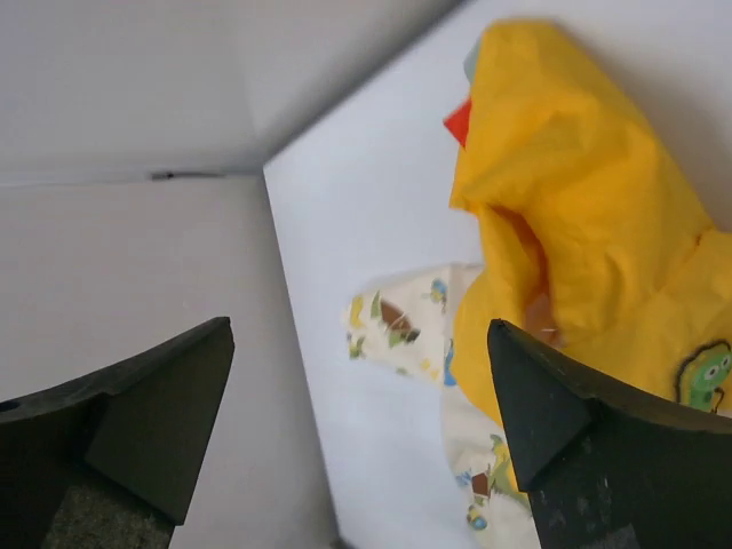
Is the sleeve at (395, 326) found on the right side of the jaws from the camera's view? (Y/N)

Y

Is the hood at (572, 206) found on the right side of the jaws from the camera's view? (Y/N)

Y

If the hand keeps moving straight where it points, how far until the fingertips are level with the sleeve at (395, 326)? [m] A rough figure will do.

0.22 m more.

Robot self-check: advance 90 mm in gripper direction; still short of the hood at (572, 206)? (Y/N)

Y

